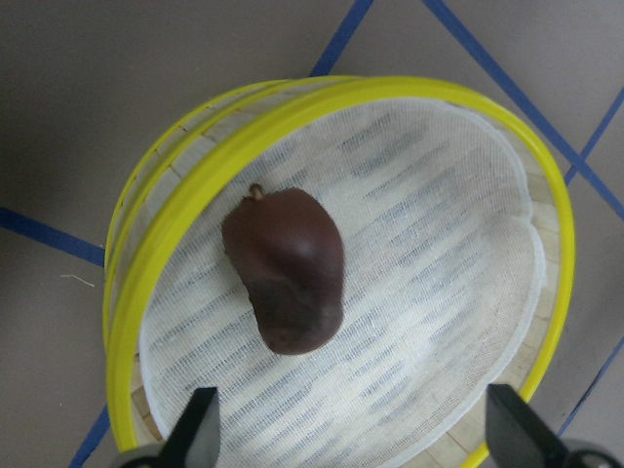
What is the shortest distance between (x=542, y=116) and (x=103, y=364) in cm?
36.4

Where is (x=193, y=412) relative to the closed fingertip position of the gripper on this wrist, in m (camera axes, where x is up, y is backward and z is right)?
(0.007, 0.032, -0.047)

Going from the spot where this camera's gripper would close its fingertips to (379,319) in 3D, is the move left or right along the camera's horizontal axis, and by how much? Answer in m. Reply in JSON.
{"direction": "right", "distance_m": 0.021}

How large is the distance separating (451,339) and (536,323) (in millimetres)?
47

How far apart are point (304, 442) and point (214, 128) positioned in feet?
0.548

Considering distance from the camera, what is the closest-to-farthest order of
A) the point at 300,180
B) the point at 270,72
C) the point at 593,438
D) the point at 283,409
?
the point at 300,180 < the point at 283,409 < the point at 270,72 < the point at 593,438

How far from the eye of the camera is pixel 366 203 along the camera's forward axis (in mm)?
210

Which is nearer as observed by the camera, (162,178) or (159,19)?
(162,178)

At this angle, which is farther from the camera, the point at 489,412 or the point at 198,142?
the point at 198,142

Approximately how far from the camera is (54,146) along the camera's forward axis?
230 mm

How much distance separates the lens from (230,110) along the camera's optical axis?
18.6 cm

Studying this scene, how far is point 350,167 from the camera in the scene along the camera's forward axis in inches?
7.82

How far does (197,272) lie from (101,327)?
0.127 m

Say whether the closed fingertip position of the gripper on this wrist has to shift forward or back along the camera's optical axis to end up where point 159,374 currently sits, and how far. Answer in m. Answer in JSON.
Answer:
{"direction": "forward", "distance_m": 0.021}

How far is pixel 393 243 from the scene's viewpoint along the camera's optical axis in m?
0.224

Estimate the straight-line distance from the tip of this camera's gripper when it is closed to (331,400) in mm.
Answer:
83

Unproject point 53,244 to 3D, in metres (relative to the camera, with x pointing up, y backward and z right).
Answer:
(-0.006, -0.244, -0.142)

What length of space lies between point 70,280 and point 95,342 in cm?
4.3

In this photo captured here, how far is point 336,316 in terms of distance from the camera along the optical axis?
0.186 m

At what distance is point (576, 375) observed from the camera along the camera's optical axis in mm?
497

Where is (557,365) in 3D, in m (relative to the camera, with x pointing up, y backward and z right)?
(-0.139, -0.475, 0.254)

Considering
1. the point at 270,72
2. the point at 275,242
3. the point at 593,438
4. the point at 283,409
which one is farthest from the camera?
the point at 593,438

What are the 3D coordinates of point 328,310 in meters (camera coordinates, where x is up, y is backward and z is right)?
(-0.031, -0.181, 0.005)

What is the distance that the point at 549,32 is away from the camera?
33.2cm

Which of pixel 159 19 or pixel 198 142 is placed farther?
pixel 159 19

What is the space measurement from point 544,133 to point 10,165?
36.7 centimetres

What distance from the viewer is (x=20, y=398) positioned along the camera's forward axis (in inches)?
10.35
